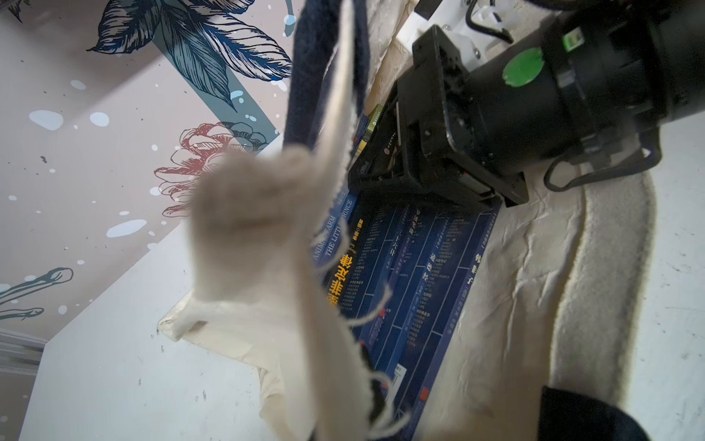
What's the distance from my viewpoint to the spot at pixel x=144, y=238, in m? About 0.54 metres.
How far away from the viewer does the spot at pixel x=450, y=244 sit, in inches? I'd say 7 inches.
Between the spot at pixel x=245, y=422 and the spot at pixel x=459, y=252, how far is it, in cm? My estimate is 25 centimetres.
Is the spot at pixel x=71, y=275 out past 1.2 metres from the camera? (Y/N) N
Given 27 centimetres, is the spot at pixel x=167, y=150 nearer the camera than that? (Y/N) N
